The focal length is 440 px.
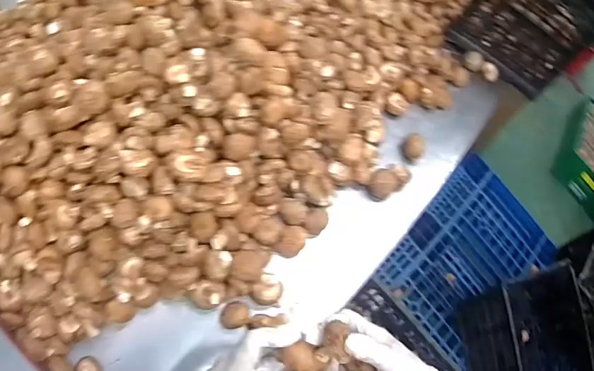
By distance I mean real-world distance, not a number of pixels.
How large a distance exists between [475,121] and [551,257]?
3.664ft

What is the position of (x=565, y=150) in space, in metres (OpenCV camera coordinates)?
(1.528, -0.177, 2.116)

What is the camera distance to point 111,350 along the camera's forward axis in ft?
1.787

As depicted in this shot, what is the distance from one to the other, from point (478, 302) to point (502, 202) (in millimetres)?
505

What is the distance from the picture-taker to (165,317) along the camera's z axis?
0.585 meters

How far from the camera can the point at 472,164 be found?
66.01 inches

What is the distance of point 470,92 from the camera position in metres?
0.970

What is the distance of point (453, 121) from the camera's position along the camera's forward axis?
88.4 cm

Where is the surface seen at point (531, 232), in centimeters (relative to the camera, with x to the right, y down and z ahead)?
(101.4, 20.3, 166.6)

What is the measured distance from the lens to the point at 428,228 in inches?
59.74

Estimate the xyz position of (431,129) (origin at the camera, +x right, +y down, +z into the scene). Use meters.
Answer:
(0.276, -0.111, 0.852)

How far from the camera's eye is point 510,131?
83.31 inches

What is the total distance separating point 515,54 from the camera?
936mm

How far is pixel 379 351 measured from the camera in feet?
1.239
